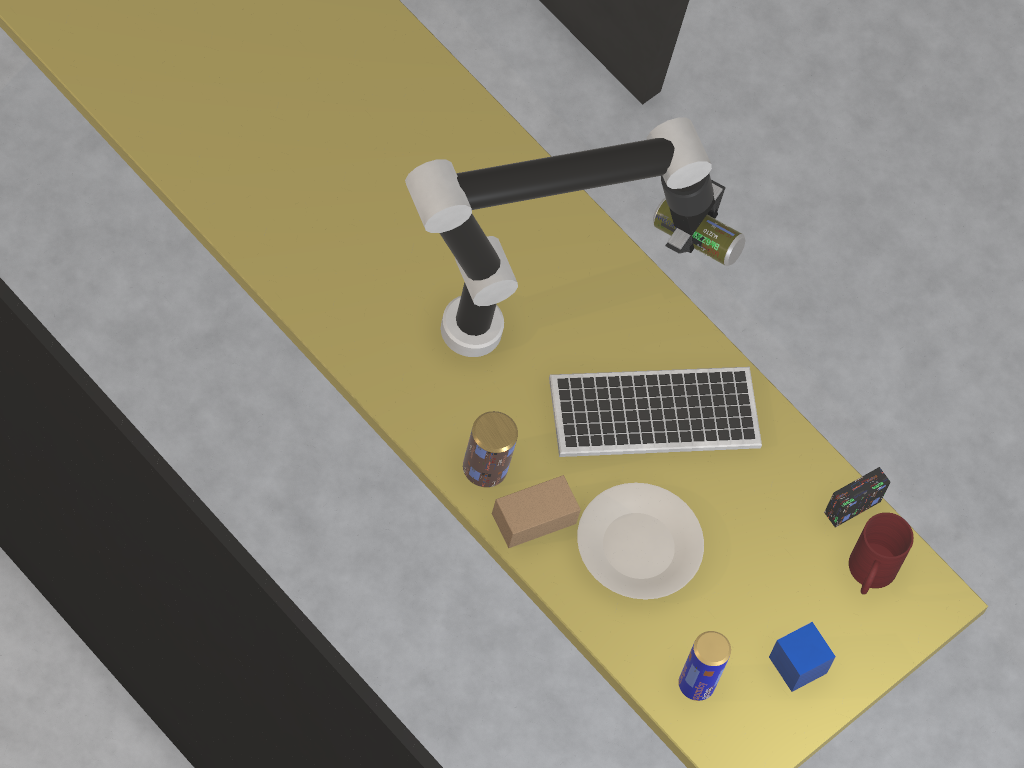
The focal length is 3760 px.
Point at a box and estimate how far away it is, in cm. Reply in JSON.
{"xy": [857, 497], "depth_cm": 543.0}
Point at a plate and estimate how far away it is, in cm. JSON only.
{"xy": [640, 541], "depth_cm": 542.6}
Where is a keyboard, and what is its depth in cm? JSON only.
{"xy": [654, 411], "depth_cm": 551.1}
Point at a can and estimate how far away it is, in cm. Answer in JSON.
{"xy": [706, 236], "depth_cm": 551.3}
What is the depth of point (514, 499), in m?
5.380
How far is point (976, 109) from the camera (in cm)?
663.1
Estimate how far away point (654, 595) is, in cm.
537.1
